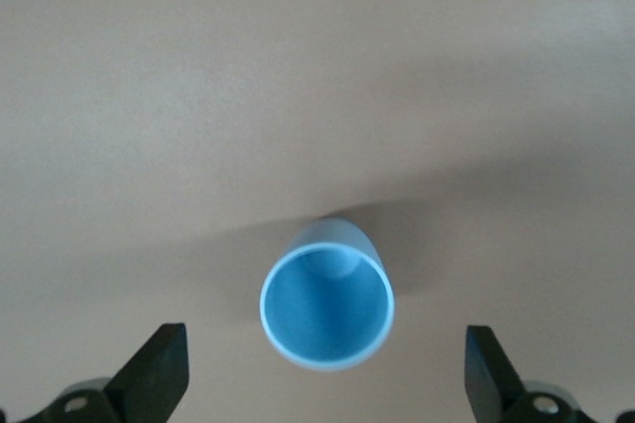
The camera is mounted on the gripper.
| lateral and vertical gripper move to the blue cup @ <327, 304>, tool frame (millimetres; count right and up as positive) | (-11, -46) |
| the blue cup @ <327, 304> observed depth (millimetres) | 340 |
